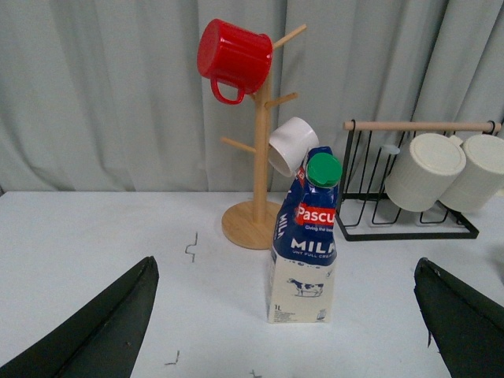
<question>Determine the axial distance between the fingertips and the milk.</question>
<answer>164mm</answer>
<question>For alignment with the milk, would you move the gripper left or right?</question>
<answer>Right</answer>
